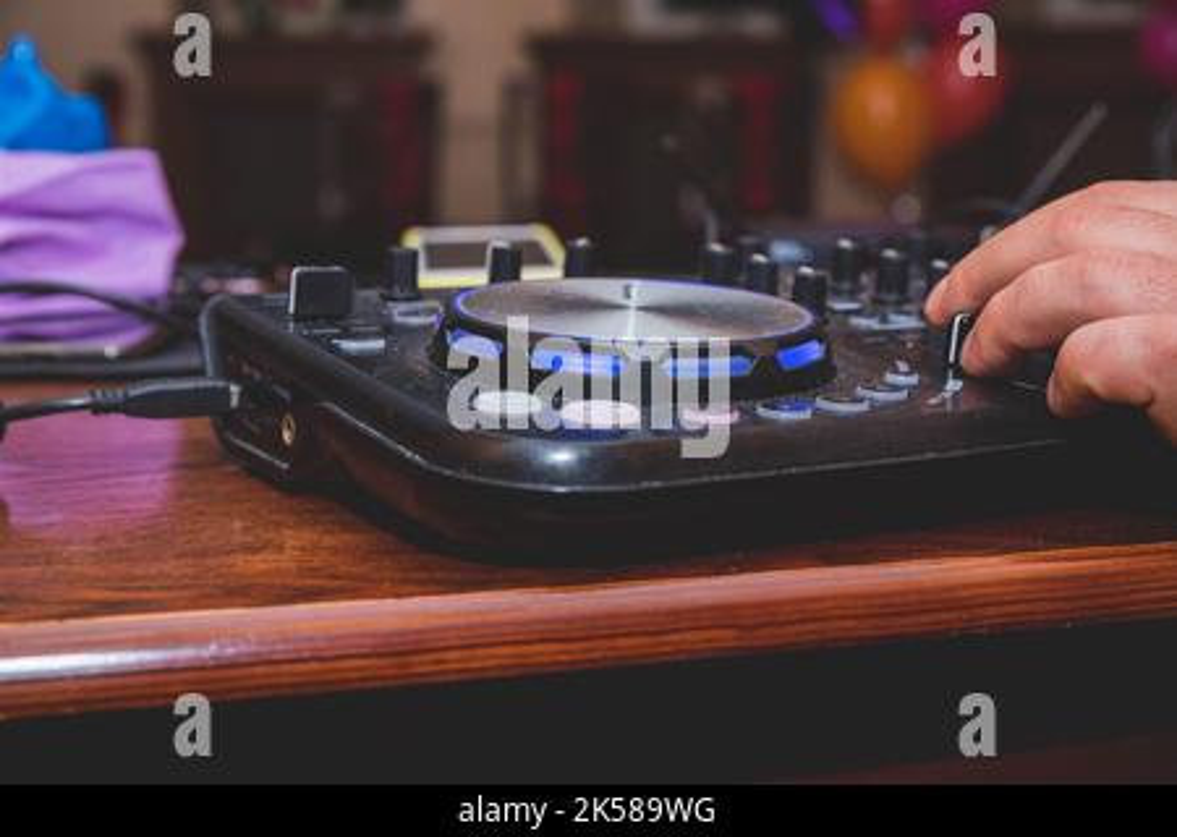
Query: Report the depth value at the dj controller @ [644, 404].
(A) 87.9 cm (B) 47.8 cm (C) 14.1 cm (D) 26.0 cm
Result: A
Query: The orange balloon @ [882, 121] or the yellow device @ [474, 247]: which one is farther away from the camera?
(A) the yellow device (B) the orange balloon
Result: B
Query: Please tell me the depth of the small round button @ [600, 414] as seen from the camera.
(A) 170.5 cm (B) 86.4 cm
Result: B
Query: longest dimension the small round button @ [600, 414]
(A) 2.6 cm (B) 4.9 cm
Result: A
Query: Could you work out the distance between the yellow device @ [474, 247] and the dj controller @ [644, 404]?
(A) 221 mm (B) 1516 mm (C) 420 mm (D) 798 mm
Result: C
